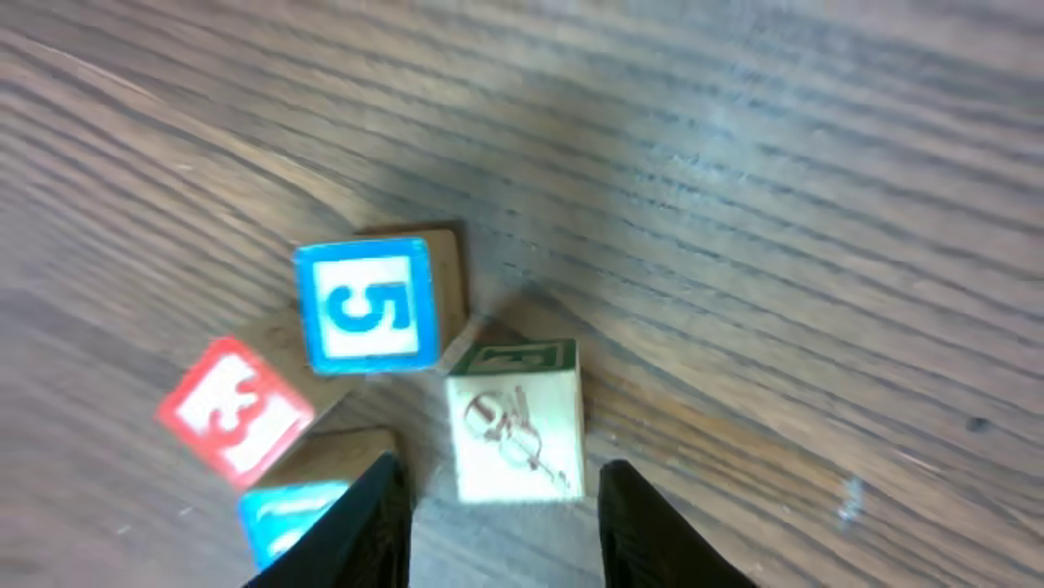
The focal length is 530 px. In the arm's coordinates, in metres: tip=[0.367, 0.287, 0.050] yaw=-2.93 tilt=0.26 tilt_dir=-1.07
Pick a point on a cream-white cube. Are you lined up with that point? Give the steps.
Cream-white cube: pixel (513, 383)
Spot straight below the gripper: (525, 427)
Error right in the picture ≈ -0.003 m
Error up in the picture ≈ 0.010 m
Picture right, in the arm's axes = (cos(yaw), sin(yaw)) = (cos(-2.93), sin(-2.93)) = (-0.978, -0.210)
Picture up, in the arm's axes = (-sin(yaw), cos(yaw)) = (0.210, -0.978)
Move = error right × picture right + error up × picture up = -0.003 × (-0.978, -0.210) + 0.010 × (0.210, -0.978) = (0.005, -0.009) m
New position = tip + move = (0.367, 0.287) + (0.005, -0.009) = (0.372, 0.278) m
Length of the move = √(0.005² + (-0.009)²) = 0.010 m
Lined up (within 0.02 m)? 0.010 < 0.02, so yes
